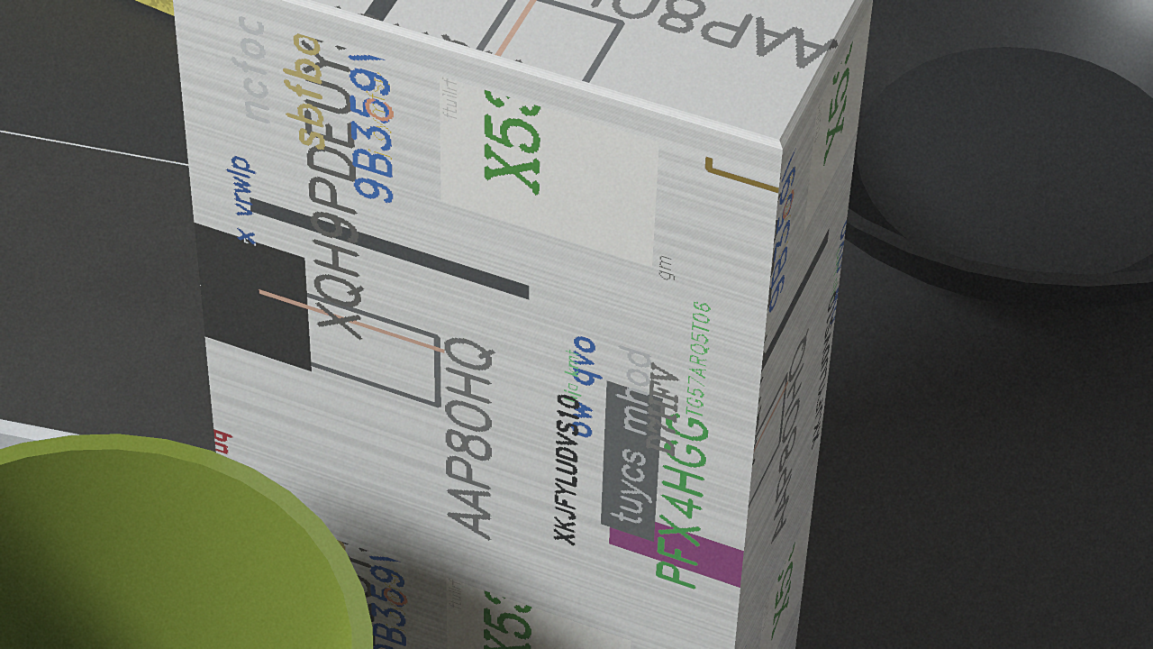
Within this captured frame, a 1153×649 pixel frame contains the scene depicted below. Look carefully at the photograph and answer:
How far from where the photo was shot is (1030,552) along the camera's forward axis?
1.895ft

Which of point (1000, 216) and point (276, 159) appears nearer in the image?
point (276, 159)

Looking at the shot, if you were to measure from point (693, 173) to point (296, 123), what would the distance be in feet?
0.20

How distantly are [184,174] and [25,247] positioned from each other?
36 millimetres

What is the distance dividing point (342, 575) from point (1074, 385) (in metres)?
0.20

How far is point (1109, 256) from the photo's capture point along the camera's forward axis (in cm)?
62.4

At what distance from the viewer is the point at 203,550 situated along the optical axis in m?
0.48

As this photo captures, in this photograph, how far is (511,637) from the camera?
510 mm

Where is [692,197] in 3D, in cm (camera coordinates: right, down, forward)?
(1.5, -1.7, 42.3)

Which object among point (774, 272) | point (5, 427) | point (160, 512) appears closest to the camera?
point (774, 272)

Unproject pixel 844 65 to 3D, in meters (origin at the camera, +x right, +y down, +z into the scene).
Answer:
(0.037, -0.035, 0.432)

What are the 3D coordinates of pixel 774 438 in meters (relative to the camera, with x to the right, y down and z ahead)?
(0.029, 0.017, 0.467)

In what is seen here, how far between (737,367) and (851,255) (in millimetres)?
189

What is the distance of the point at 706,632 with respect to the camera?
0.49 m

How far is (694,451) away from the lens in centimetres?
45.9

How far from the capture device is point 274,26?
17.01 inches

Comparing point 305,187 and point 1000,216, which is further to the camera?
point 1000,216

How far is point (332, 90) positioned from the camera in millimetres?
436

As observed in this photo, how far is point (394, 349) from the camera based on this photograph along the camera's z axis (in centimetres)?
47.0

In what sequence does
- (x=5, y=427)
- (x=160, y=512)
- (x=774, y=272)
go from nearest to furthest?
(x=774, y=272)
(x=160, y=512)
(x=5, y=427)

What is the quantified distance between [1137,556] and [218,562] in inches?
7.25

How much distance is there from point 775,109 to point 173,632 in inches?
5.60

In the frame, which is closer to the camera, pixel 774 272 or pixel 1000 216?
pixel 774 272
